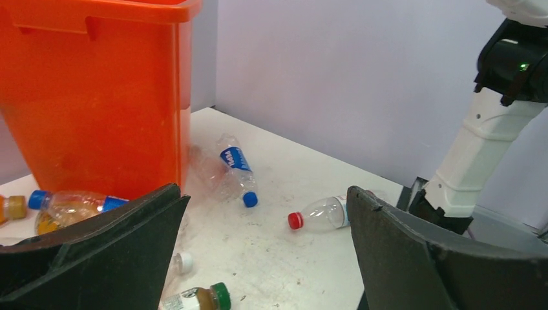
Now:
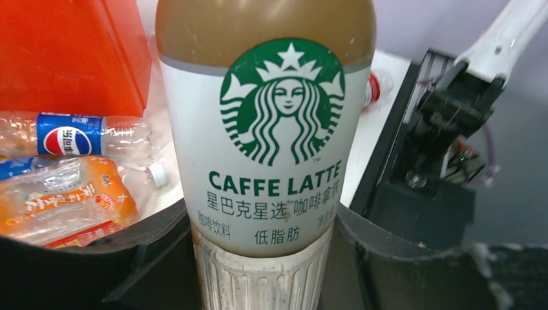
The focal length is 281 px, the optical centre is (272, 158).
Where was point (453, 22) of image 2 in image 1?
[434, 159]
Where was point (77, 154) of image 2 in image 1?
hidden
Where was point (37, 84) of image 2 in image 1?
[110, 174]
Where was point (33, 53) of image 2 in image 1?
[120, 152]
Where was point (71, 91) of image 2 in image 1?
[133, 181]
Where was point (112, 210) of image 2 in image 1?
hidden
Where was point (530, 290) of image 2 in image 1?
on the gripper
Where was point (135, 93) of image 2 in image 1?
hidden
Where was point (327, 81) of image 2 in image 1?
moved
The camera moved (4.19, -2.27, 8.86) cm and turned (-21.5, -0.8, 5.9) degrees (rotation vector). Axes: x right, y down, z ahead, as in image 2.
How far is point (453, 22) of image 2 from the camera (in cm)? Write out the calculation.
Same point in image 1: (434, 159)
Lens distortion: small
Without the rotation = (434, 159) rotated by (21.5, 0.8, -5.9) degrees = (447, 29)
Disparity in y = 29 - 22 = 7 px, too small to triangulate
Estimated depth ~ 58.4 cm
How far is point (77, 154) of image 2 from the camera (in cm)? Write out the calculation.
Same point in image 1: hidden, so can't triangulate
Estimated depth ~ 38.3 cm
